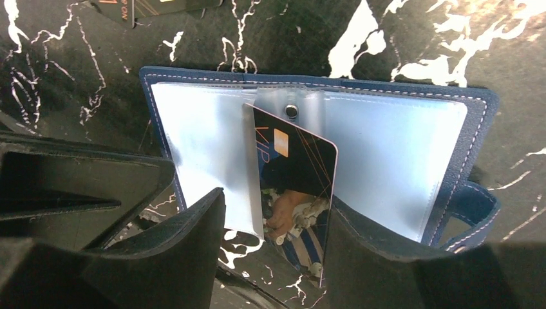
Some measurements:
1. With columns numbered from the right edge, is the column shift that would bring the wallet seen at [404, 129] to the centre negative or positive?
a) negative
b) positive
b
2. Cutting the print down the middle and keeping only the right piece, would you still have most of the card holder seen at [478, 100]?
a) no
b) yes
b
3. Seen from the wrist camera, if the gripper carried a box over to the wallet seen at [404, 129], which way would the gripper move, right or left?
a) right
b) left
a
